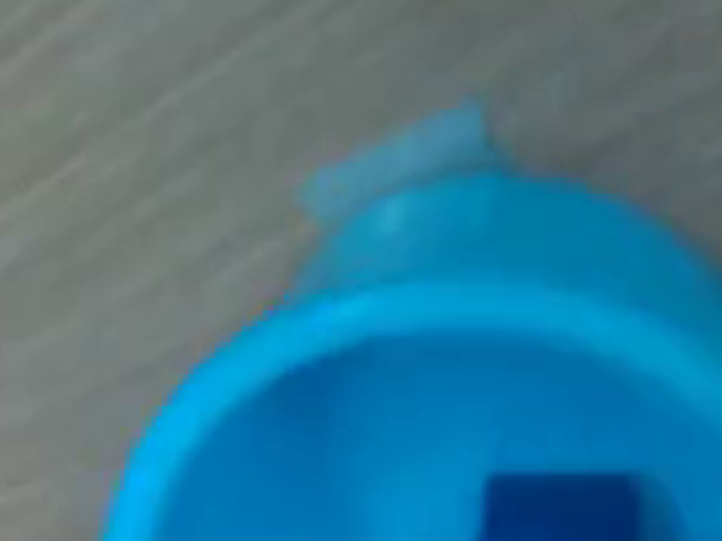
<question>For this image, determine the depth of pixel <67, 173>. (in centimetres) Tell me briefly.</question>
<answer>Maybe 28.3 cm.</answer>
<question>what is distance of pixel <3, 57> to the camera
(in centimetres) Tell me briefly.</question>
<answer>About 27.7 cm.</answer>
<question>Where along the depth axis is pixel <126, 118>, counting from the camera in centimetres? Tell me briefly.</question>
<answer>Approximately 27.8 cm.</answer>
